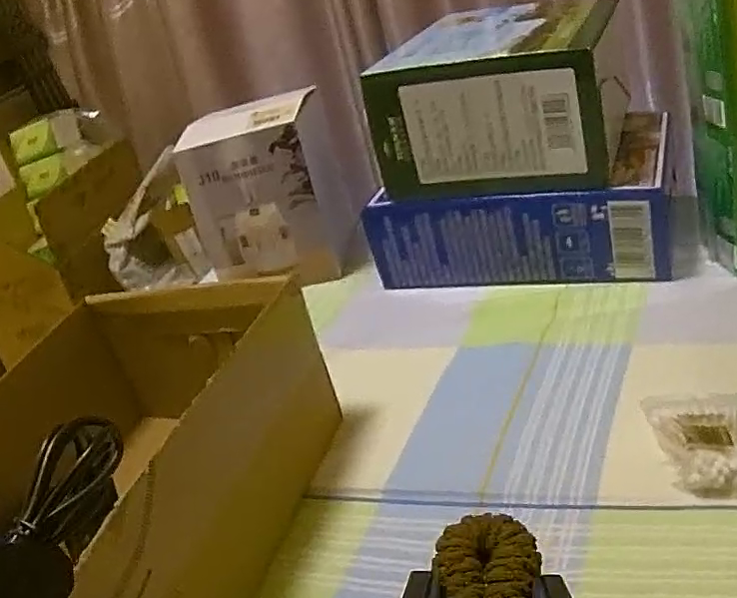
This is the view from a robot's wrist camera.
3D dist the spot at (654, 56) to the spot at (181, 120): 119 cm
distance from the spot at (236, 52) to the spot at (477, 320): 140 cm
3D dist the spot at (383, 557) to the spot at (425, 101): 38 cm
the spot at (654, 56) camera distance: 144 cm
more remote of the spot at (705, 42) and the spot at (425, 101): The spot at (425, 101)
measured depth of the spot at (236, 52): 181 cm
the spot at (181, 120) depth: 193 cm
